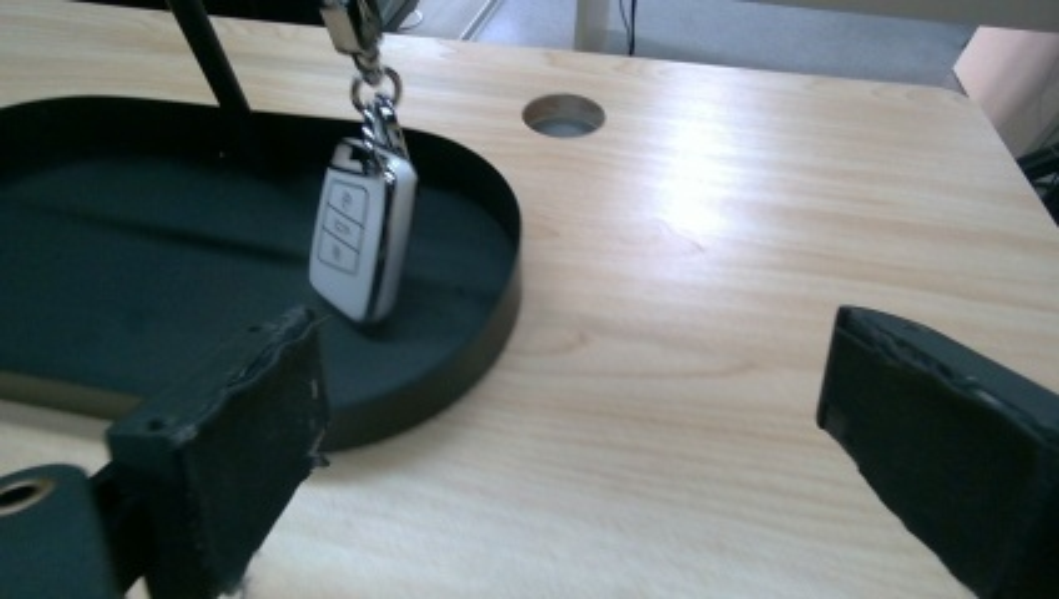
### how long is the thing, the key fob
a: 6 cm
b: 4 cm
a

